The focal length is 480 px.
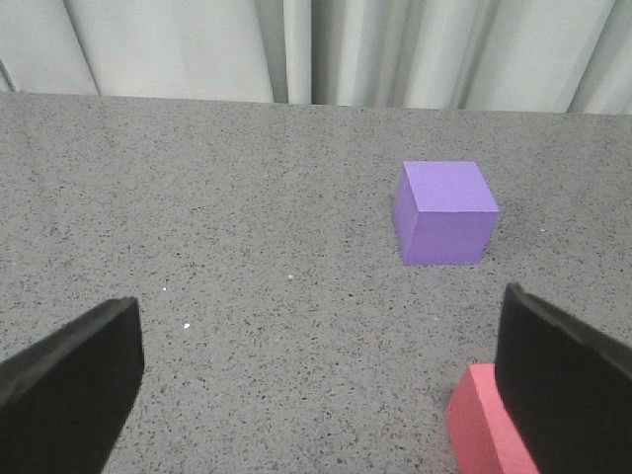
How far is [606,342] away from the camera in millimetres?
74

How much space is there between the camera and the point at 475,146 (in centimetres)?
52.0

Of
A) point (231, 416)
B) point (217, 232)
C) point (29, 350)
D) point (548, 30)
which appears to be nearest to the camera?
point (29, 350)

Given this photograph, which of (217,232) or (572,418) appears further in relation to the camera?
(217,232)

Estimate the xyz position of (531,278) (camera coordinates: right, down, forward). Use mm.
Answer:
(171, 51, 388)

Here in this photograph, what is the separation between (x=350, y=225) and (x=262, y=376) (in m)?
0.157

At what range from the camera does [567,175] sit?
1.614ft

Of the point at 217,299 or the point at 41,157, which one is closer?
the point at 217,299

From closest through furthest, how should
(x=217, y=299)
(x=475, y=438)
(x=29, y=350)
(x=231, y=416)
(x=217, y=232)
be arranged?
(x=29, y=350) → (x=475, y=438) → (x=231, y=416) → (x=217, y=299) → (x=217, y=232)

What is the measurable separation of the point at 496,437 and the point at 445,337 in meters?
0.109

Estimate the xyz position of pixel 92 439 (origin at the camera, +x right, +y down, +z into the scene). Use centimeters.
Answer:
(-3.6, 3.6, 7.8)

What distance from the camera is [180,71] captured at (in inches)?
21.30

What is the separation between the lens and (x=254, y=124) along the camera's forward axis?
530 millimetres

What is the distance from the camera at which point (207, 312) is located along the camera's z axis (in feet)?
1.154

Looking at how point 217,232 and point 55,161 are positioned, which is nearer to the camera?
point 217,232

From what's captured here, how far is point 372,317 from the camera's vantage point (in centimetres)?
35.4

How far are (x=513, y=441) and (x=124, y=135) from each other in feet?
1.446

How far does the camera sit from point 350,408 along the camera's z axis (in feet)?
1.000

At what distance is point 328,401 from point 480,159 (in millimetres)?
310

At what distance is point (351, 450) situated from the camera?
0.941 feet

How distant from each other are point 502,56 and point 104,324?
574 millimetres

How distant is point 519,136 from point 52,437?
551 millimetres

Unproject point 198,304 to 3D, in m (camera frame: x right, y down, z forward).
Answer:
(-0.087, 0.066, 0.356)
